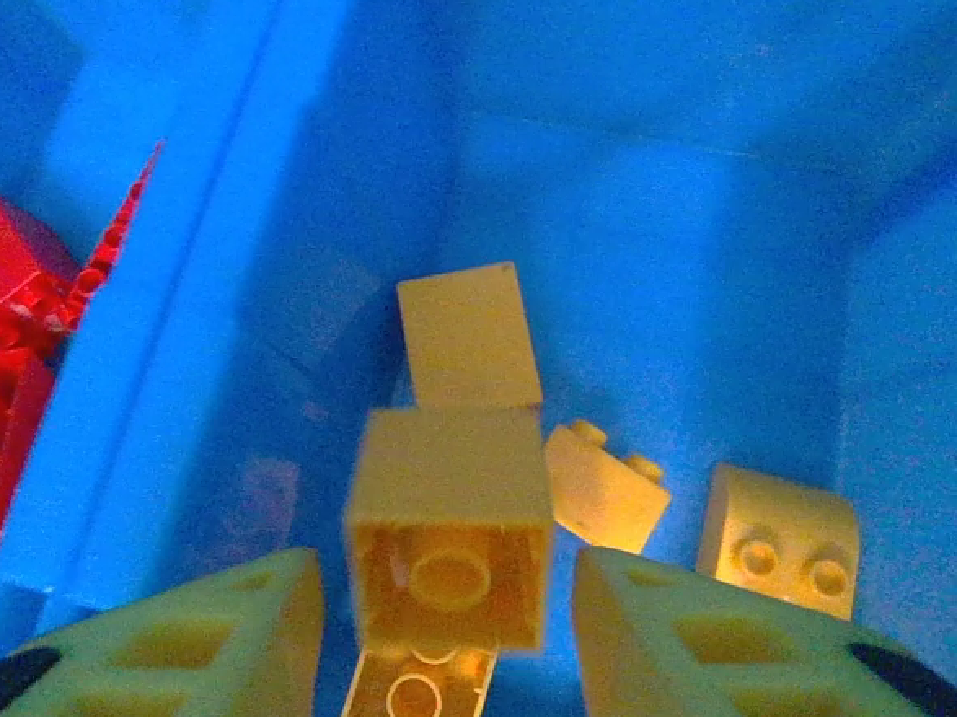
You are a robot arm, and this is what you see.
- Suppose the divider seen at x=191, y=354 was accidentally set down in the blurred yellow lego seen at x=449, y=527's spot. To return it, should it go left or right in this view?
- Left.
- With x increasing to the right across the image, is the x-coordinate of the divider seen at x=191, y=354 greater than that of the blurred yellow lego seen at x=449, y=527?
- No.
- If y counts upward from the bottom of the image, does max(y of the blurred yellow lego seen at x=449, y=527, y of the divider seen at x=191, y=354) equal the y of the blurred yellow lego seen at x=449, y=527?
- No.
